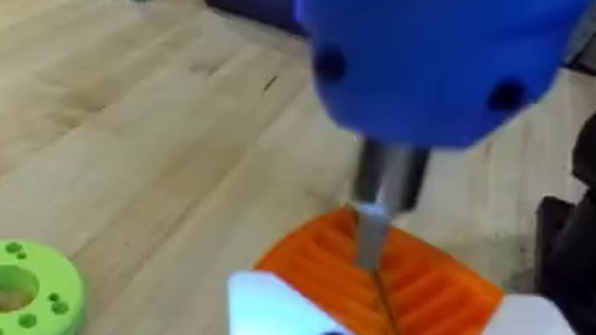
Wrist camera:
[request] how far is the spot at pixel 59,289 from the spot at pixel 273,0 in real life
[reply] 56.0 cm
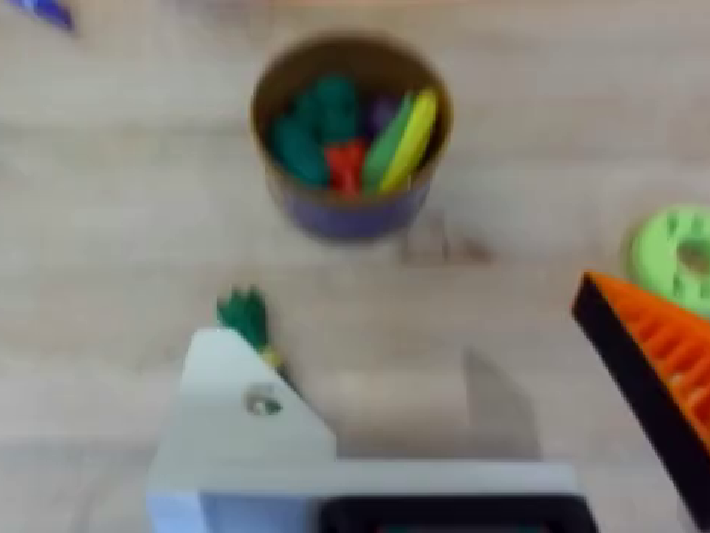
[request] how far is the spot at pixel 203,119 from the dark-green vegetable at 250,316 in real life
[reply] 19.6 cm
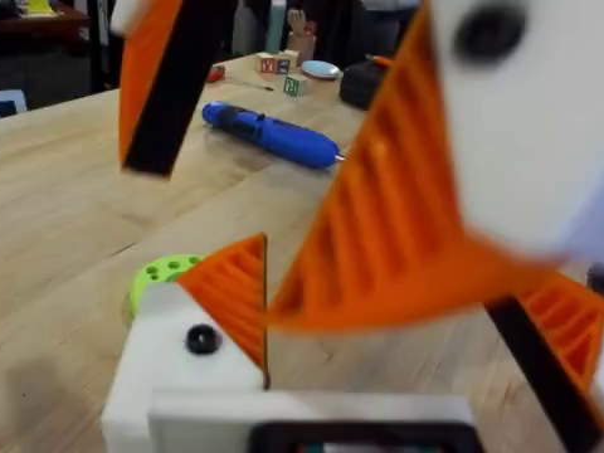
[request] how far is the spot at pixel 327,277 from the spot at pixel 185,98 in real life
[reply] 10.7 cm
